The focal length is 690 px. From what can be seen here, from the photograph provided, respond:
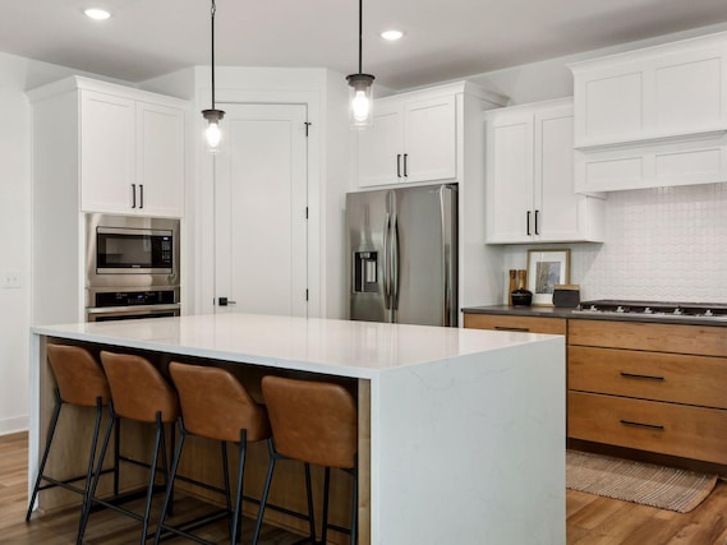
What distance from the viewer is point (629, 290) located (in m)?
4.54

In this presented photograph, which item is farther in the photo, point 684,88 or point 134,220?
point 134,220

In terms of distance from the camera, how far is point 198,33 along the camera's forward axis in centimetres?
430

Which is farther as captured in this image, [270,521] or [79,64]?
[79,64]

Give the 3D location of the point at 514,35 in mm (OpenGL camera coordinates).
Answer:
(944, 1489, -4373)

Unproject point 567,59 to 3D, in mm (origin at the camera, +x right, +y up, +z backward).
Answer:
(1412, 1475, -4832)

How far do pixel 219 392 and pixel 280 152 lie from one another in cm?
298

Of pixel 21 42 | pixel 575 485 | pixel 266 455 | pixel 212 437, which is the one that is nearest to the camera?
pixel 212 437

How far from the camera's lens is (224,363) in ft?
10.1

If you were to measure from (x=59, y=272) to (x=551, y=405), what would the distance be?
11.4 feet

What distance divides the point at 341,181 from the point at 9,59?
96.1 inches

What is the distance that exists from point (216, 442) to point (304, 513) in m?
0.61

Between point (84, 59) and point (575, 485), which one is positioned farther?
point (84, 59)

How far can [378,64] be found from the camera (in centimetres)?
500

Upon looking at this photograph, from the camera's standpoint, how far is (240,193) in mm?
5045

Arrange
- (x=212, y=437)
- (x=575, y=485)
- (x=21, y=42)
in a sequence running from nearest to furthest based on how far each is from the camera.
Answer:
(x=212, y=437) → (x=575, y=485) → (x=21, y=42)

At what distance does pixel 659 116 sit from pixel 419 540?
2979 mm

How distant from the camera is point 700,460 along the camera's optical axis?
12.3ft

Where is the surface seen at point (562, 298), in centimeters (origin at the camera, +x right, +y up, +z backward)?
(131, -17, -461)

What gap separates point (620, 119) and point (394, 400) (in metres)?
2.91

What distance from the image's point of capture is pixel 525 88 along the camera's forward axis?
16.6 feet

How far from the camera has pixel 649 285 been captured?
4.47 metres

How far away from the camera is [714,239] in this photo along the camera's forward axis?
422 centimetres
